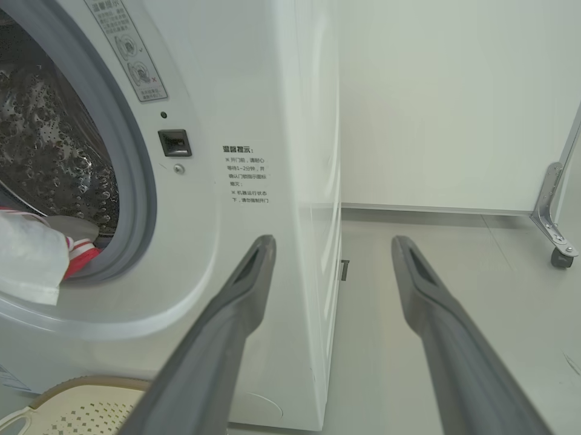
[request] Need depth of the caster at (558,259) from the camera.
[A] 339 mm [B] 668 mm [C] 1320 mm
[reply] B
[request] Need depth of pixel (279,210) from the camera.
[A] 225 mm [B] 122 mm [C] 67 mm
[reply] A
[request] Need depth of pixel (560,247) from the camera.
[A] 1406 mm [B] 2977 mm [C] 664 mm
[reply] C
